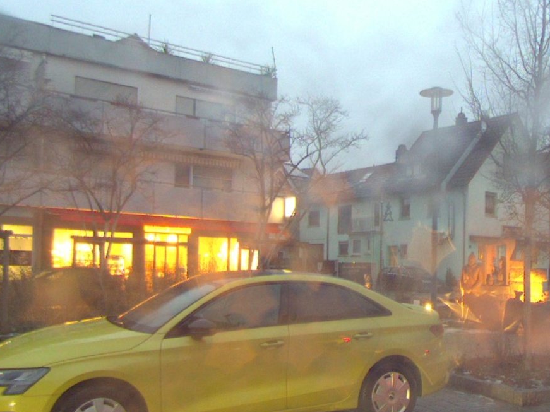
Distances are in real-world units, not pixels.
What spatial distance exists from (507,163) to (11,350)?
21.3 feet

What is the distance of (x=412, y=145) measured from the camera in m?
42.6

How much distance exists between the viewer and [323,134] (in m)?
11.5

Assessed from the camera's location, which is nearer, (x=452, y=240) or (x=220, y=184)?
(x=220, y=184)

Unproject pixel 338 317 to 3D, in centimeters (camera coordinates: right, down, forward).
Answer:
(59, 98, 565)

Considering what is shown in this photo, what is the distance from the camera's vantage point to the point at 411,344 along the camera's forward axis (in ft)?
19.2

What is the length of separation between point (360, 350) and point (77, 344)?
7.92 ft

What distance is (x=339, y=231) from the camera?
47.0 m

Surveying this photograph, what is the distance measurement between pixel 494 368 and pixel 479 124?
3.40 m

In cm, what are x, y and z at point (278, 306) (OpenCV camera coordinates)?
(4, 86, 550)

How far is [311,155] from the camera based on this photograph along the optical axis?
1172 centimetres

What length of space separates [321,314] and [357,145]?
21.3ft

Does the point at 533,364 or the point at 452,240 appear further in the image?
the point at 452,240

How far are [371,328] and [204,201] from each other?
69.8ft

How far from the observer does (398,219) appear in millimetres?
40521

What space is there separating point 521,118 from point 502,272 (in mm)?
7994

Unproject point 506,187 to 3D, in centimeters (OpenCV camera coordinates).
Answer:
(320, -25, 835)

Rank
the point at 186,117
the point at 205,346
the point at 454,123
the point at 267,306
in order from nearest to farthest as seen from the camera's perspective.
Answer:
the point at 205,346 → the point at 267,306 → the point at 454,123 → the point at 186,117

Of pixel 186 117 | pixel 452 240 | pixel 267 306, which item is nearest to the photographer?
pixel 267 306

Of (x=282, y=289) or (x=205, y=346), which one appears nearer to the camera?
(x=205, y=346)

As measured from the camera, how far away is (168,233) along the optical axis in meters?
32.8

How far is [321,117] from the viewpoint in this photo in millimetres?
10727

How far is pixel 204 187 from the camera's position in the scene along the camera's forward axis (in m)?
26.7
